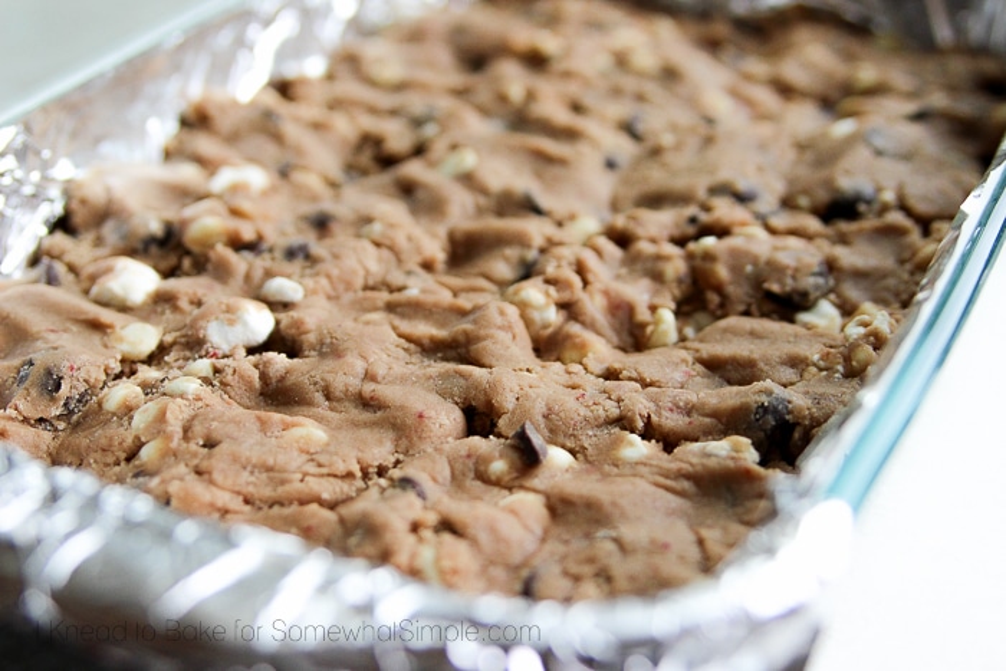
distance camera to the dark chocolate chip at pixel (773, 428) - 29 cm
